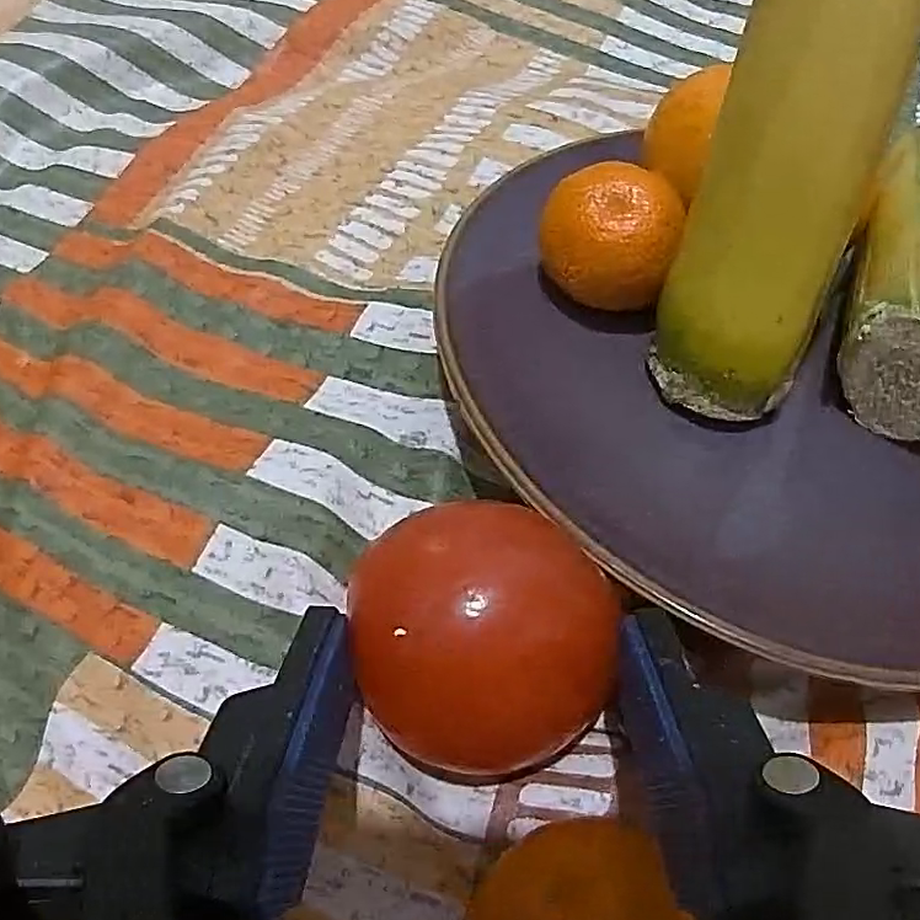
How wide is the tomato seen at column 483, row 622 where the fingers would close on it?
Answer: 0.043 m
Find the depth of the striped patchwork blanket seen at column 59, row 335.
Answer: 0.192 m
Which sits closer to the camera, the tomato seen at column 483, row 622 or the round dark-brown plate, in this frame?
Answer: the tomato
